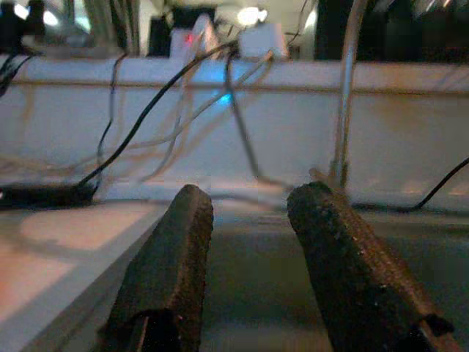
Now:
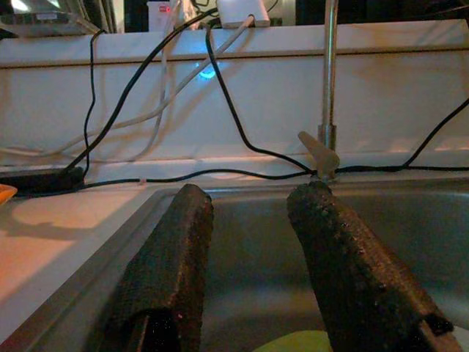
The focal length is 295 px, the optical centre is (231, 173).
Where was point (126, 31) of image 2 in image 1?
[149, 55]
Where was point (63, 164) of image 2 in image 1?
[75, 180]
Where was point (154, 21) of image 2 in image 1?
[177, 49]
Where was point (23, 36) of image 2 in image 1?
[50, 55]
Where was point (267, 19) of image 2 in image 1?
[285, 54]
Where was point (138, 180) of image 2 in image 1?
[147, 200]
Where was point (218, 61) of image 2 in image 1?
[236, 92]
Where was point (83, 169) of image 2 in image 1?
[93, 185]
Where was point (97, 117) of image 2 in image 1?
[112, 137]
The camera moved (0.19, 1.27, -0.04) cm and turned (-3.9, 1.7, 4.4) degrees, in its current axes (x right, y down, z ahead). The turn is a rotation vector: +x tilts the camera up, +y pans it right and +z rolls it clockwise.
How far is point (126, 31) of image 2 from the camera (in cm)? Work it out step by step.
In image 1: (149, 55)
Lens distortion: small
Without the rotation = (149, 55) rotated by (3.9, -1.7, -4.4) degrees = (127, 37)
Shift in y = 37 - 31 = 6 px, too small to triangulate
Estimated depth ≈ 50.2 cm
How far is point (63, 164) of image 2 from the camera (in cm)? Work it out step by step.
In image 1: (75, 180)
Lens distortion: small
Without the rotation = (75, 180) rotated by (3.9, -1.7, -4.4) degrees = (64, 172)
Shift in y = 172 - 164 = 8 px, too small to triangulate
Estimated depth ≈ 49.0 cm
